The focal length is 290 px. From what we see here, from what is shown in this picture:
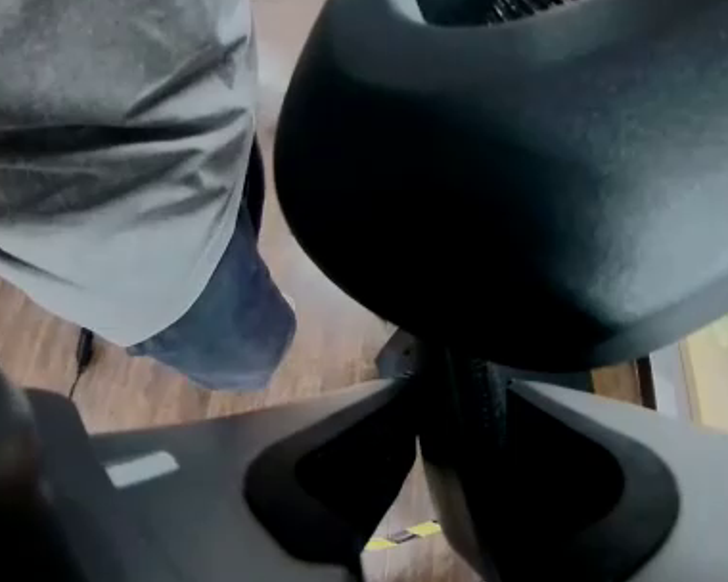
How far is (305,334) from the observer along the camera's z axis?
100.7cm

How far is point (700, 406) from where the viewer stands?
1.024 feet

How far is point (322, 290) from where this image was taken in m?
1.073

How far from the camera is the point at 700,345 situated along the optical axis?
0.368m

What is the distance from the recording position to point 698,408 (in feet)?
1.034

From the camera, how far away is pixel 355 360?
989 millimetres

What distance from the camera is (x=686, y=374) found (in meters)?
0.355

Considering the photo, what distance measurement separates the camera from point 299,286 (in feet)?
3.489

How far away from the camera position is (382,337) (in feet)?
3.368
